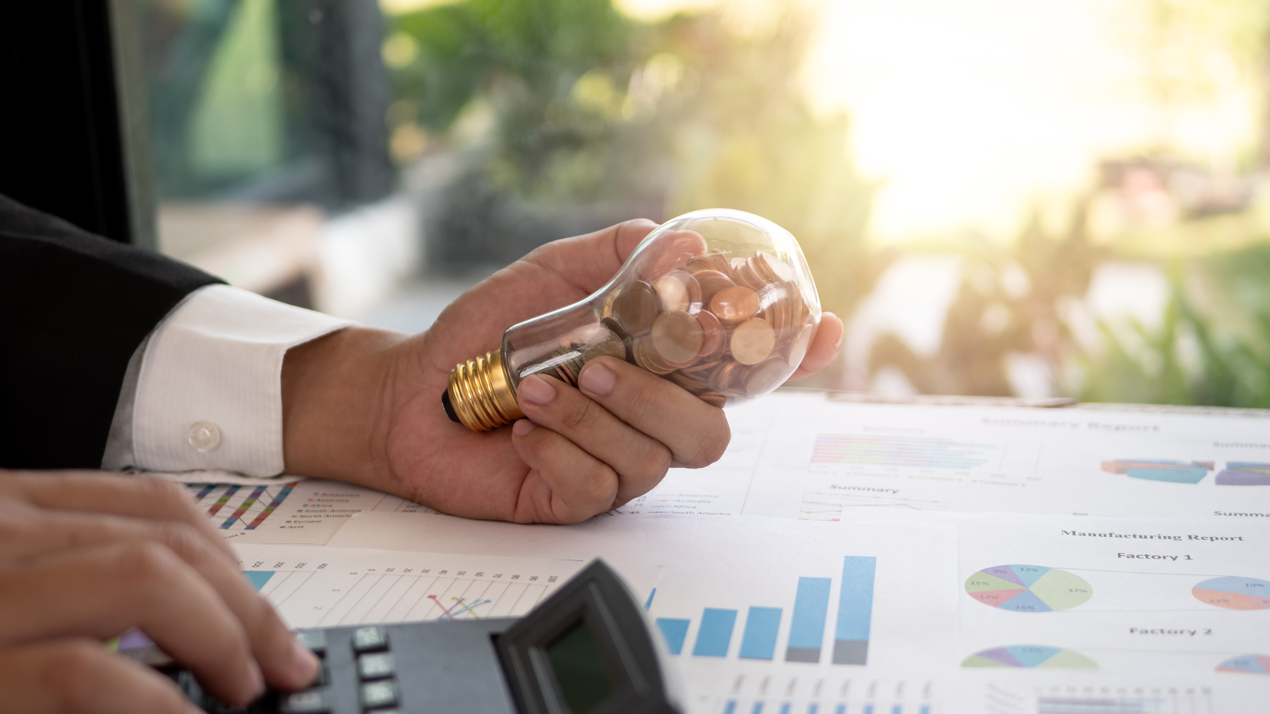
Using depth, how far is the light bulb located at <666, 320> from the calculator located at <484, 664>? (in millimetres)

122

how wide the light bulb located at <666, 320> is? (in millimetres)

51

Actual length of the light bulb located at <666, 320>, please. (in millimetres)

119

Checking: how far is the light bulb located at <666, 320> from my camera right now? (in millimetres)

433

